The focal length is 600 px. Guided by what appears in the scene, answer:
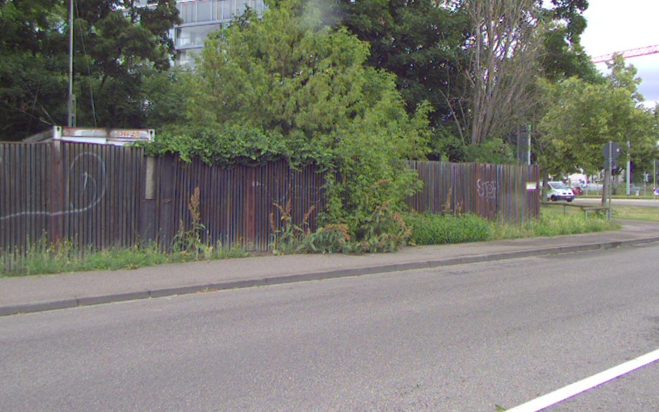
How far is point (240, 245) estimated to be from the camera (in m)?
12.0

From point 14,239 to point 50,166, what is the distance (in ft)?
4.12

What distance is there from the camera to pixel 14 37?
27.8 metres

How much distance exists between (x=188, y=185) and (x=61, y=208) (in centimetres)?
245

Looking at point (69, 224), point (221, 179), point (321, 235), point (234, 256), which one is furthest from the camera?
point (321, 235)

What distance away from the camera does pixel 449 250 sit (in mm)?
12962

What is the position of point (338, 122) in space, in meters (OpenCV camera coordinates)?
(0.23, -2.19, 16.44)

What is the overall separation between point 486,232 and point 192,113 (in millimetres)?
8532

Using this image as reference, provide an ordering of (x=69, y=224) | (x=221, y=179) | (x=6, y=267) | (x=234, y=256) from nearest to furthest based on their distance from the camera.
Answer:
(x=6, y=267) < (x=69, y=224) < (x=234, y=256) < (x=221, y=179)

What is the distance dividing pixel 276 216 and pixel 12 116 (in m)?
20.9

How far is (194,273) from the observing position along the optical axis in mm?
9062

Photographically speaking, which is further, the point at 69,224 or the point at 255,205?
the point at 255,205

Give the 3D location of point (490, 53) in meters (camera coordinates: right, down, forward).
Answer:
(5.04, -4.68, 19.47)

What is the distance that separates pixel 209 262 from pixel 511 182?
1181 centimetres

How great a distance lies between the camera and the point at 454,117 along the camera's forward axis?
21.0 m

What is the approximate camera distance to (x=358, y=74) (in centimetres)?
1712

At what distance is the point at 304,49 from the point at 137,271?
28.4 feet

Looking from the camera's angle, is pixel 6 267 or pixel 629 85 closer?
pixel 6 267

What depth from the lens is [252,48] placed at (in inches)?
647

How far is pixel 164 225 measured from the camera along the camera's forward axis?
1093cm

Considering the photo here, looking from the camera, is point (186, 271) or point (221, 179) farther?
point (221, 179)

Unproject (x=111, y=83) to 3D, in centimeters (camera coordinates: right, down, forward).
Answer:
(-995, -533, 2601)

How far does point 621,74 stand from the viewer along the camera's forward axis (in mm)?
35515
